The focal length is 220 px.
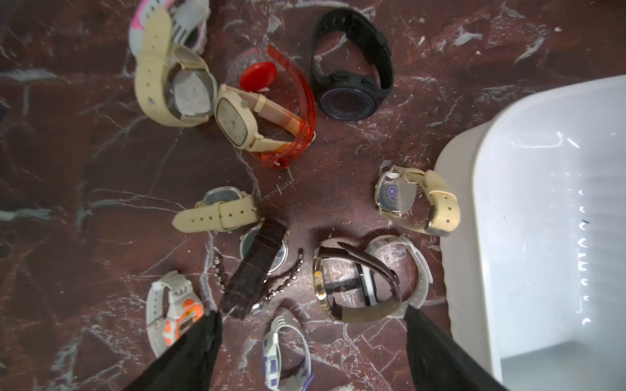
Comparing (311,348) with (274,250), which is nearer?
(274,250)

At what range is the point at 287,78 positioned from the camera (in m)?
0.183

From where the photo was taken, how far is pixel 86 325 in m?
0.190

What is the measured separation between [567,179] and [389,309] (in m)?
0.195

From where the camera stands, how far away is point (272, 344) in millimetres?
177

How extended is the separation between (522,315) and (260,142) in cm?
28.4

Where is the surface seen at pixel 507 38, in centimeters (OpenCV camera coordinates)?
(17.0, -12.8, 19.0)

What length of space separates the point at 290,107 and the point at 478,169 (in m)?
0.141

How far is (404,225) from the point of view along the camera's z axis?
155mm

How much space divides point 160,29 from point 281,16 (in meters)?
0.096

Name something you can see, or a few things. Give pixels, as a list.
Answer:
- white-and-purple watch (284, 353)

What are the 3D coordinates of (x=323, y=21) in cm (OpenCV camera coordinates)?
(0.9, -12.4, 16.7)

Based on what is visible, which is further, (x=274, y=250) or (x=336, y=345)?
(x=336, y=345)

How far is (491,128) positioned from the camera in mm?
130

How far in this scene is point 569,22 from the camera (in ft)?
0.632

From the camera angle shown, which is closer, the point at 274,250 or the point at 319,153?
the point at 274,250

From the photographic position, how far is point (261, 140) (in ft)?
0.493

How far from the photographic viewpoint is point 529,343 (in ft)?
0.694
